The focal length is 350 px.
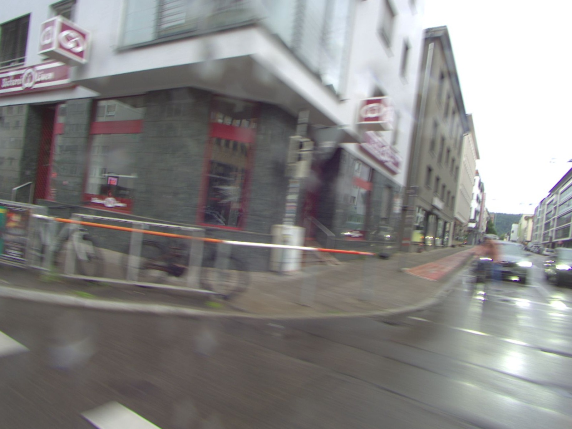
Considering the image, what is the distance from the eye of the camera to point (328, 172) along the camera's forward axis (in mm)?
11808

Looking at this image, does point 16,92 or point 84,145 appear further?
point 16,92

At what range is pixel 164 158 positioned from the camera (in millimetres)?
8036

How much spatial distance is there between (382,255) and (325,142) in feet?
29.1

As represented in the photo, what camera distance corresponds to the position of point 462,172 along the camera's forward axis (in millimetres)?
40577

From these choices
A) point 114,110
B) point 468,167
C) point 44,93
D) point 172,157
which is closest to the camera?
point 172,157

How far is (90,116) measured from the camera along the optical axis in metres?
9.76

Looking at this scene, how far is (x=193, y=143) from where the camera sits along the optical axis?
7.74 m

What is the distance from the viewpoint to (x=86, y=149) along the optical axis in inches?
386

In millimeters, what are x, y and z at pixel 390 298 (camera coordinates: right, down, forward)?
(2211, 1715, 7450)

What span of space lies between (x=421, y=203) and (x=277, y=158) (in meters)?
17.1

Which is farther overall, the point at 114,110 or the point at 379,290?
the point at 114,110

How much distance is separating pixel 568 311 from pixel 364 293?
5.46m

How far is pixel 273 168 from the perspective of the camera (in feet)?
26.9

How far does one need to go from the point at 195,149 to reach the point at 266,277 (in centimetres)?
311

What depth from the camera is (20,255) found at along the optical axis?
17.7 ft

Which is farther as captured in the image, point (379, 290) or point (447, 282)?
point (447, 282)

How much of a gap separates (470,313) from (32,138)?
13.8 metres

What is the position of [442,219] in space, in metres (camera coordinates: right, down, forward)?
(14.76, 0.47, 33.38)

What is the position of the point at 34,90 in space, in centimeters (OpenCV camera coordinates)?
(-801, -378, 1124)

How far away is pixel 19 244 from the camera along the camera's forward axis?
5.40m

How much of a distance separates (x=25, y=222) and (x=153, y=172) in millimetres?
3115

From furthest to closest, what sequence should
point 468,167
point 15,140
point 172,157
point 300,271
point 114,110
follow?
point 468,167, point 15,140, point 114,110, point 300,271, point 172,157
